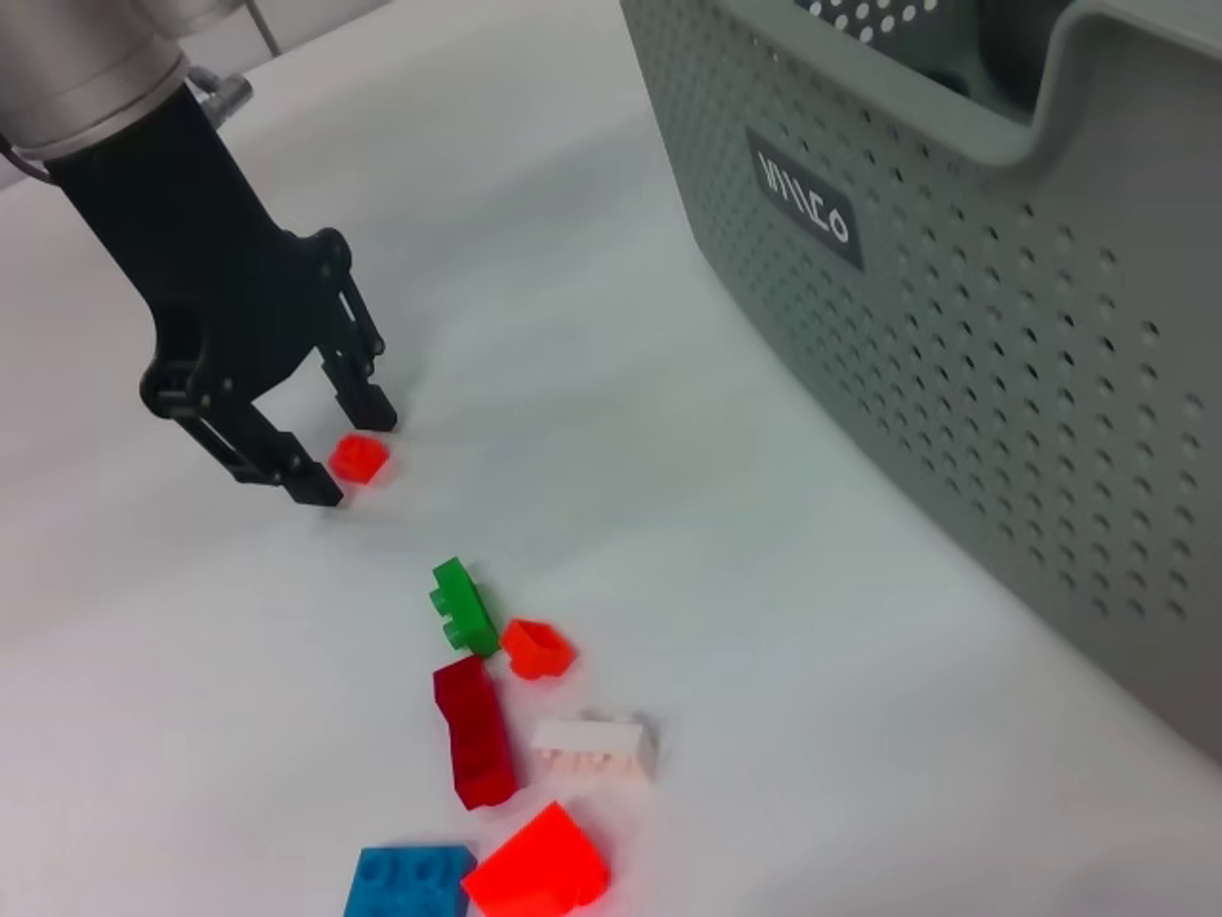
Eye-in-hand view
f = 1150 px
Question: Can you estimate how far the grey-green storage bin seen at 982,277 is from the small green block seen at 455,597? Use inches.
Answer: roughly 7.7 in

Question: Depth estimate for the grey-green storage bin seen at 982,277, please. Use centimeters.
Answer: The grey-green storage bin seen at 982,277 sits about 23.4 cm away.

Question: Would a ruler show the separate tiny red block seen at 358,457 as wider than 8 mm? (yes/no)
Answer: Yes.

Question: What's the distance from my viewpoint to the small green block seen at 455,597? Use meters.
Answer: 0.361 m, roughly.

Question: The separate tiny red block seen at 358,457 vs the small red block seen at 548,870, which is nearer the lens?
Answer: The small red block is closer.

